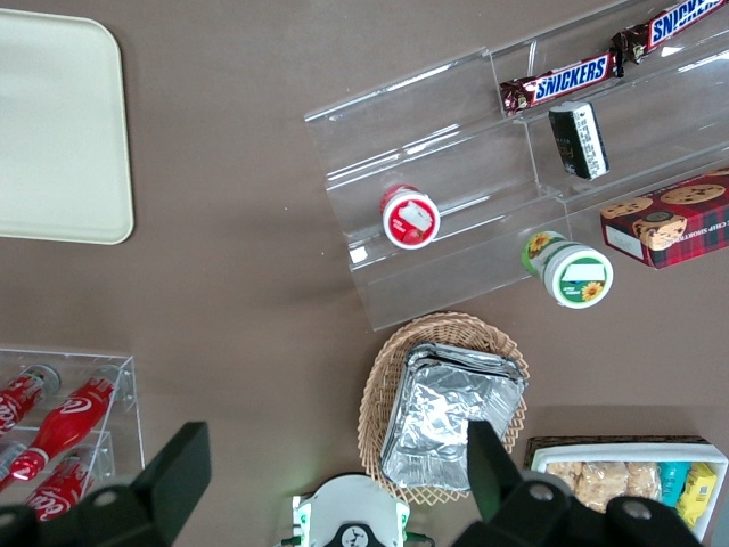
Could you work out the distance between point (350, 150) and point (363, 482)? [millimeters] about 493 millimetres
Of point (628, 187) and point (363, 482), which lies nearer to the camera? point (628, 187)
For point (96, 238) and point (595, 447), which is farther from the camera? point (595, 447)
